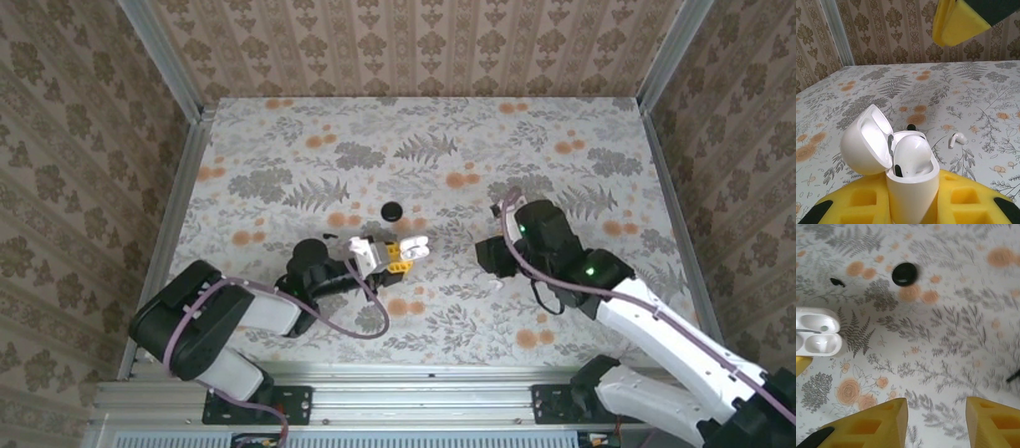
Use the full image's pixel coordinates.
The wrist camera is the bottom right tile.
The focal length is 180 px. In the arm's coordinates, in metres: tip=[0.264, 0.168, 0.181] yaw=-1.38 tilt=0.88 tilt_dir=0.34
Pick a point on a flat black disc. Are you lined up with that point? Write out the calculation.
Flat black disc: pixel (904, 274)
Spot straight below the gripper: (959, 413)
Error right in the image ≈ -0.078 m
Error up in the image ≈ 0.229 m
Image right, in the arm's axes = (cos(yaw), sin(yaw)) = (cos(-1.38), sin(-1.38)) = (0.190, -0.982)
Image up, in the arm's axes = (-sin(yaw), cos(yaw)) = (0.982, 0.190)
Move = error right * image right + error up * image up = -0.078 * (0.190, -0.982) + 0.229 * (0.982, 0.190) = (0.210, 0.120) m
New position = tip + move = (0.264, 0.168) + (0.210, 0.120) = (0.474, 0.288) m
Distance to move = sqrt(0.210^2 + 0.120^2) = 0.242 m
Lined up (within 0.02 m)? 0.242 >= 0.02, so no
